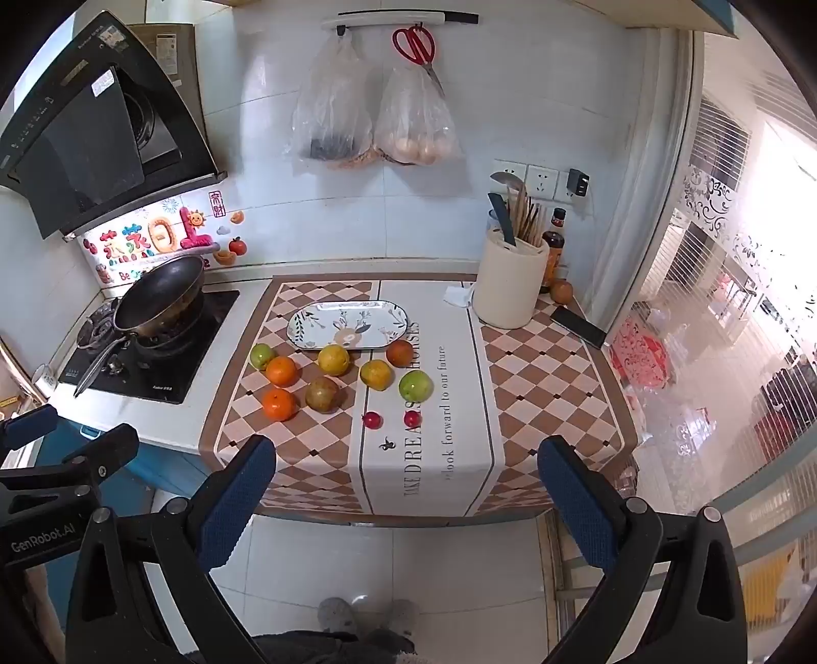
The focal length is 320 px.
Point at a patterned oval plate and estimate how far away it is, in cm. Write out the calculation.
Pixel: (361, 326)
Edge pixels: (288, 325), (407, 325)
Apparent size = 407 - 288 = 119 px
Real size: about 28.0 cm
Distance = focal length * real size / apparent size = 320 * 28.0 / 119 = 75.3 cm
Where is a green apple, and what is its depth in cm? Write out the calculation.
Pixel: (415, 388)
Edge pixels: (404, 399), (427, 375)
Apparent size = sqrt((427 - 404)^2 + (399 - 375)^2) = 33 px
Real size: about 6.1 cm
Distance = focal length * real size / apparent size = 320 * 6.1 / 33 = 59.2 cm
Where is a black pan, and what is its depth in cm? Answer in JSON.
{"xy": [154, 303], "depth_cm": 69.8}
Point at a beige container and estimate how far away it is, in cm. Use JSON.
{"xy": [509, 280], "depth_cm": 63.8}
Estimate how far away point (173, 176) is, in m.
0.54
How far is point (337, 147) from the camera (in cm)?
54.0
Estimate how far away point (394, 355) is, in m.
0.63
